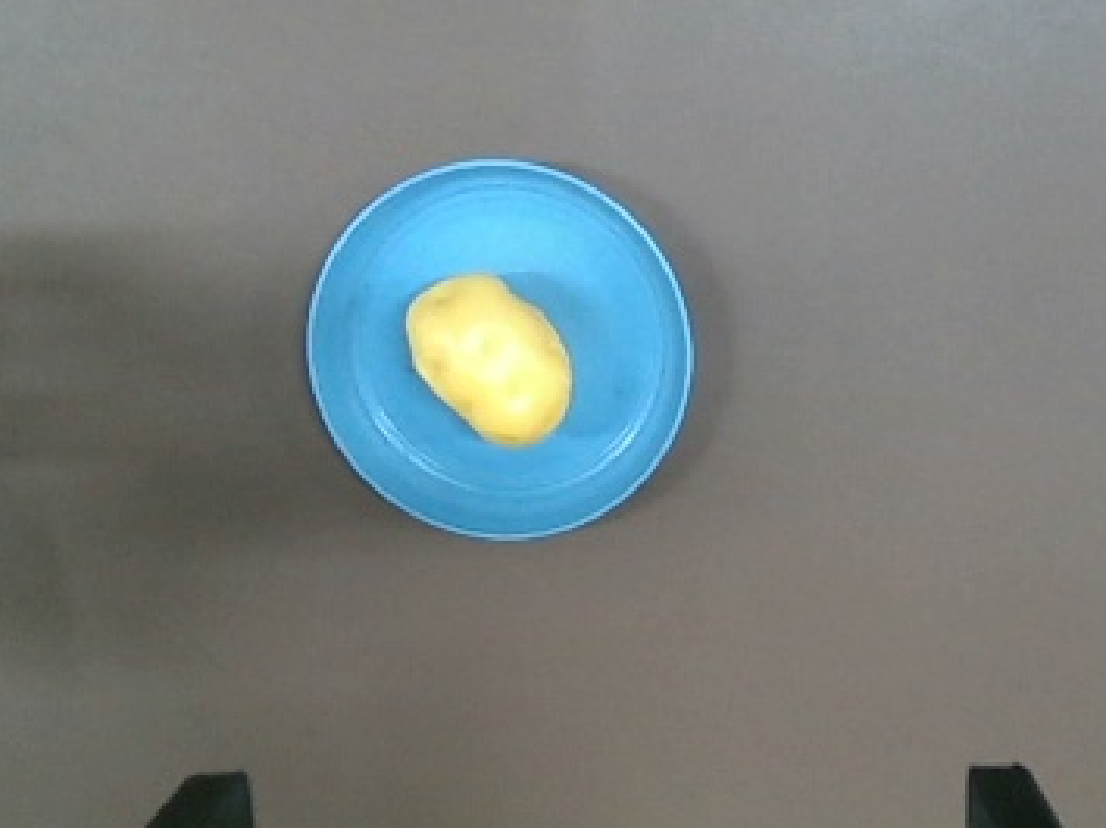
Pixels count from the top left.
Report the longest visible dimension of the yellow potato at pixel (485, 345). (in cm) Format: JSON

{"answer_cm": 9.0}

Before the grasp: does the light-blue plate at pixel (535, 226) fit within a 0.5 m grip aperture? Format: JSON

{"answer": true}

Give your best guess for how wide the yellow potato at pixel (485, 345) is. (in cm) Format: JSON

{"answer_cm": 6.3}

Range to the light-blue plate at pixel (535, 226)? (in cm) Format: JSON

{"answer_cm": 61.4}

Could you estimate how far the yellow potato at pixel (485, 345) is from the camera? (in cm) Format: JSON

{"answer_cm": 57.2}

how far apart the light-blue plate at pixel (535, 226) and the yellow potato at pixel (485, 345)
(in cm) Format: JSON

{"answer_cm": 7.6}

